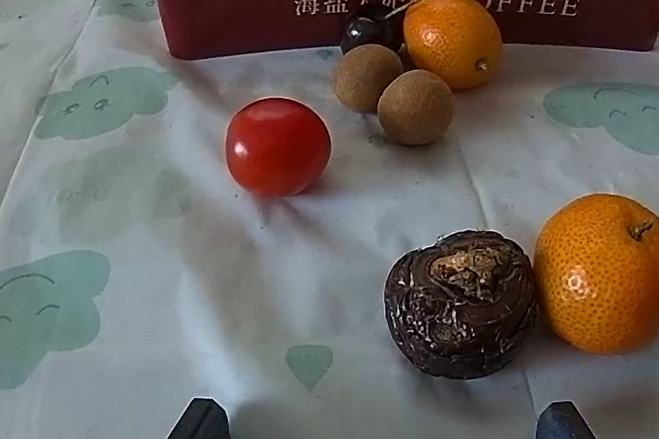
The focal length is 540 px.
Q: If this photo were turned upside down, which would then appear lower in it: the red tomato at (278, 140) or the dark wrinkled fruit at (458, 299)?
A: the red tomato
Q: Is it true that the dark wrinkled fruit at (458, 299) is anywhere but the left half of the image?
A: yes
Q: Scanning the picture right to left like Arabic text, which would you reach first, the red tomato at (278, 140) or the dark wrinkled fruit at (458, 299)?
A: the dark wrinkled fruit
